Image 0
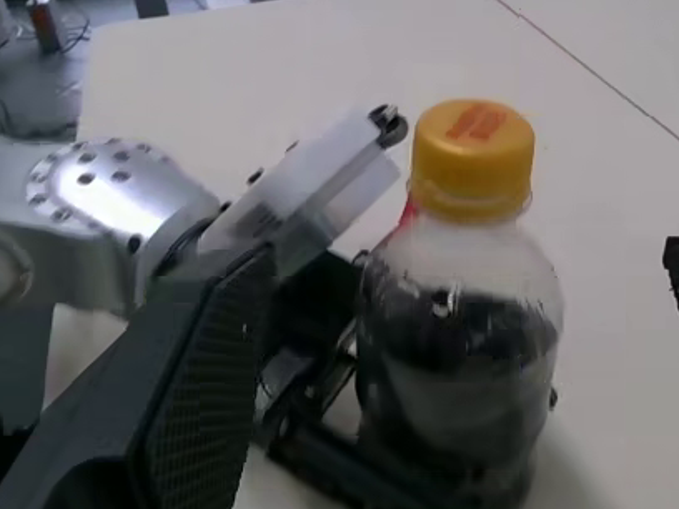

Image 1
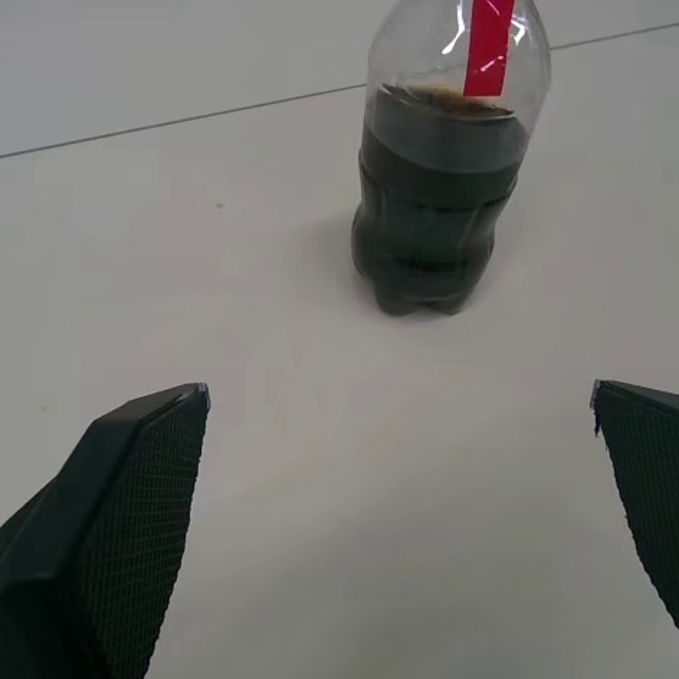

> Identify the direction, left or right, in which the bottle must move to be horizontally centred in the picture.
left
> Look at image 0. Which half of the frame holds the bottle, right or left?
right
